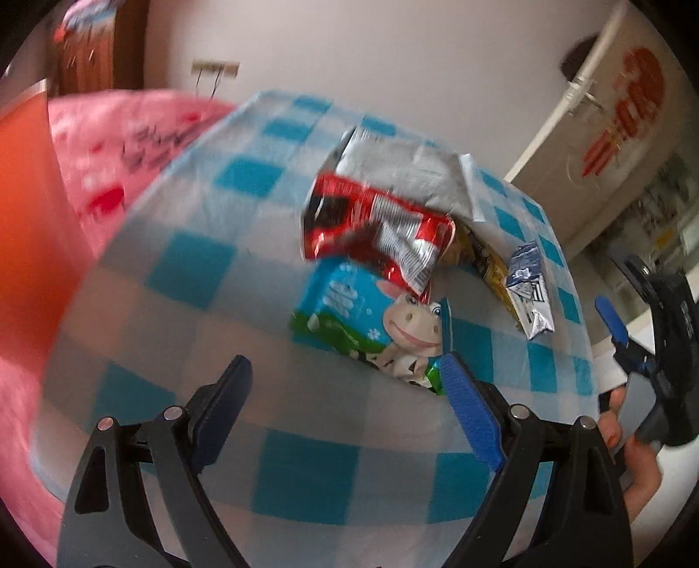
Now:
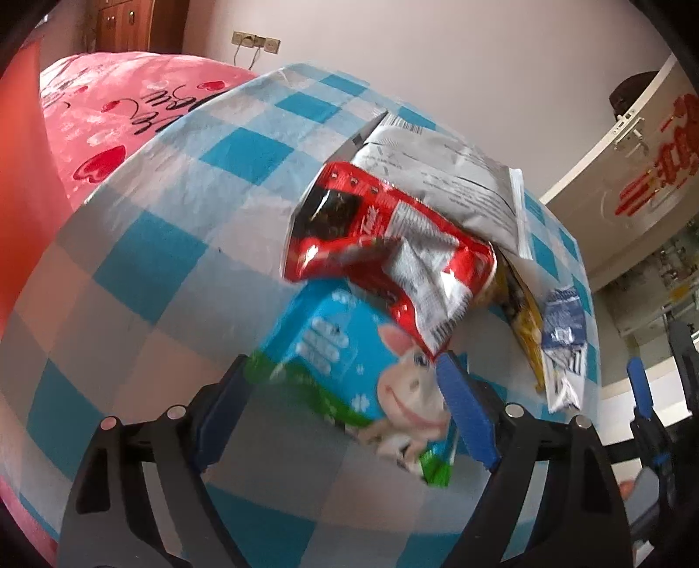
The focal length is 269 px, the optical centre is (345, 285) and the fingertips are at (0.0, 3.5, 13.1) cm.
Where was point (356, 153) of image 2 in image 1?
[337, 165]
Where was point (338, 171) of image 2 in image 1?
[328, 180]
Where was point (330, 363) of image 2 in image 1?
[348, 309]
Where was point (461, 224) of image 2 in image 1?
[423, 204]
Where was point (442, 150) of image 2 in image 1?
[401, 152]
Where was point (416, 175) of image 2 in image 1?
[385, 174]
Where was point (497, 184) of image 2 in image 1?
[450, 170]
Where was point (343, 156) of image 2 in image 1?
[329, 169]
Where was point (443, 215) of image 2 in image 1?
[409, 200]
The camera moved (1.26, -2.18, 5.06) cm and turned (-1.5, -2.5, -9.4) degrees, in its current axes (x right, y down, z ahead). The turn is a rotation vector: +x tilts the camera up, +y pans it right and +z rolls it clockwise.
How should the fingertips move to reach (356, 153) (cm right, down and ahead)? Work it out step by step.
Same point in image 1: (337, 165)
Lens distortion: small
Corrected for the turn = (337, 165) rotated by (1.5, 2.5, 9.4) degrees = (369, 158)
Disparity in x = 369 - 356 = 13 px
Pixels from centre = 369 - 345 = 24 px
Depth = (focal length * move right - pixels from centre * move ahead) / disparity = (269 * 1.26 - 24 * 5.06) / 13 = (338.94 - 121.44) / 13 = 217.5 / 13 = 16.7 cm
Right of the camera ~ 0.7 cm
Down from the camera ~ -8.9 cm
Offset = (right, down, depth) - fingertips = (0.7, -8.9, 16.7) - (0.0, 3.5, 13.1) = (0.7, -12.4, 3.6) cm
Would closing now pinch that exact spot? no
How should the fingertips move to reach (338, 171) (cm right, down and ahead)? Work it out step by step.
Same point in image 1: (328, 180)
Lens distortion: small
Corrected for the turn = (328, 180) rotated by (1.5, 2.5, 9.4) degrees = (358, 171)
Disparity in x = 358 - 338 = 20 px
Pixels from centre = 358 - 345 = 13 px
Depth = (focal length * move right - pixels from centre * move ahead) / disparity = (269 * 1.26 - 13 * 5.06) / 20 = (338.94 - 65.78) / 20 = 273.16 / 20 = 13.7 cm
Right of the camera ~ -0.4 cm
Down from the camera ~ -6.2 cm
Offset = (right, down, depth) - fingertips = (-0.4, -6.2, 13.7) - (0.0, 3.5, 13.1) = (-0.4, -9.7, 0.6) cm
Would closing now pinch that exact spot? no
